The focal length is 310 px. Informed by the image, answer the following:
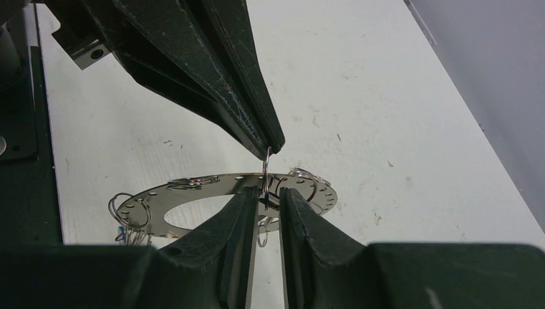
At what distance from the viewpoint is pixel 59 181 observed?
0.957 feet

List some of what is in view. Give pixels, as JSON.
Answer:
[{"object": "keyring", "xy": [209, 187]}]

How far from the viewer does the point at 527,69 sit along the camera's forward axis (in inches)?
22.35

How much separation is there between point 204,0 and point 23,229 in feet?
0.898

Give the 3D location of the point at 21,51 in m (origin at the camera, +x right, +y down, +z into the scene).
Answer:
(-0.263, -0.107, 0.323)

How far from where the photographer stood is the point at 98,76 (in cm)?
35.3

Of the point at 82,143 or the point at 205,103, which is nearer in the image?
the point at 205,103

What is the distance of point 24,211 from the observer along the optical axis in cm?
27.0

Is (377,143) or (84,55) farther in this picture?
(377,143)

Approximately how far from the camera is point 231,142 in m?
0.381

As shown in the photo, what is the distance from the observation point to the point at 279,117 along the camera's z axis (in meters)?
0.428

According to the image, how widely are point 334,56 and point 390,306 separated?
0.541 metres

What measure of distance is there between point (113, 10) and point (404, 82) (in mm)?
563

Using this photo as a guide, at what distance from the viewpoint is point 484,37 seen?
62.5 centimetres

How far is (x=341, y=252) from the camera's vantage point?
0.238ft

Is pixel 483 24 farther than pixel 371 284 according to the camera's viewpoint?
Yes

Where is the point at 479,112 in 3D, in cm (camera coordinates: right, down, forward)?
(43.4, -8.7, 64.4)

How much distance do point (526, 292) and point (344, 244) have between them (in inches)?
1.94
